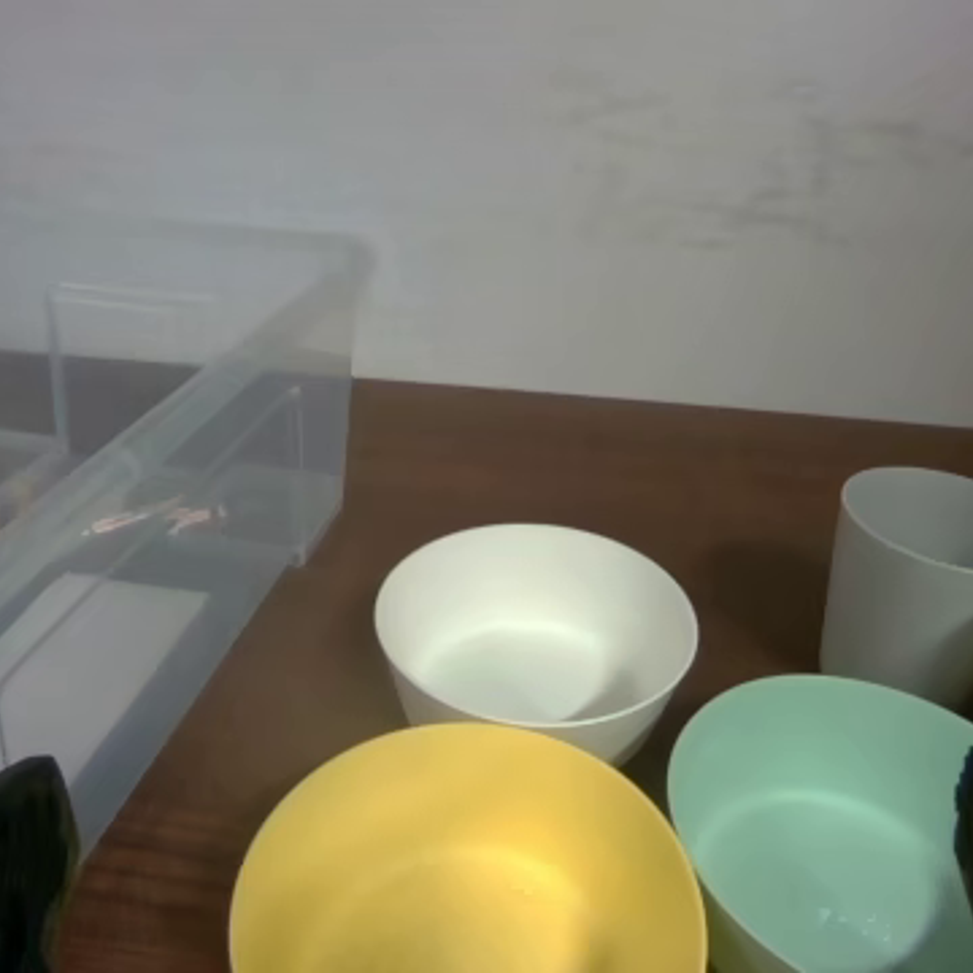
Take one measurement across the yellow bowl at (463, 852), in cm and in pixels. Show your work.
Physical size ≈ 11.6 cm
Edges: (250, 848), (679, 848)
Apparent size = 679 − 250 = 429 px
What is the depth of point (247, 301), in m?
0.452
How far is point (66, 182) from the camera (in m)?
0.584
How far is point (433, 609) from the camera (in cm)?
35.9
